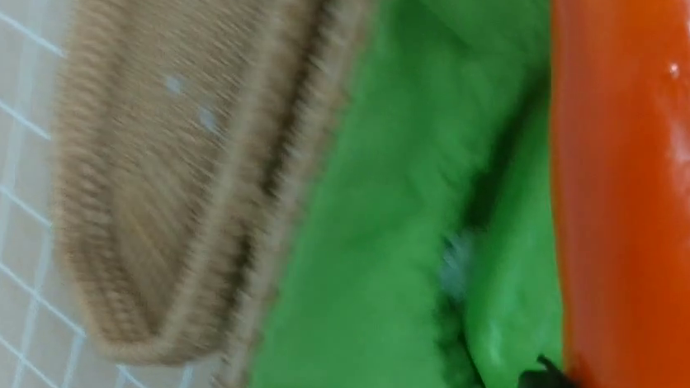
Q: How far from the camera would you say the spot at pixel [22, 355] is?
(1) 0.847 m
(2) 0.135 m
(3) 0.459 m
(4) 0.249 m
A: 3
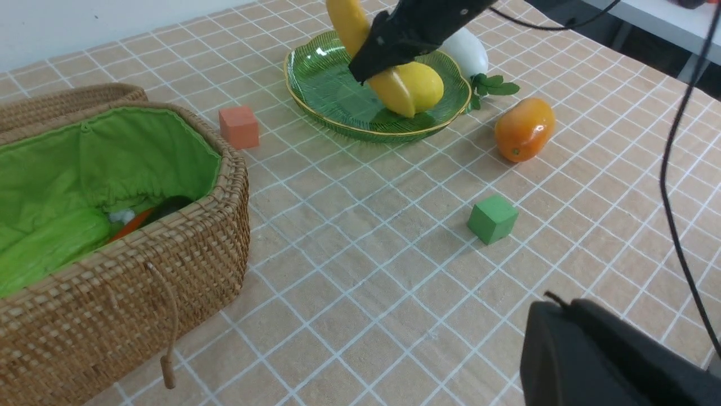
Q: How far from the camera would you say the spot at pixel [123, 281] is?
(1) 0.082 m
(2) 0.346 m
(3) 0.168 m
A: 2
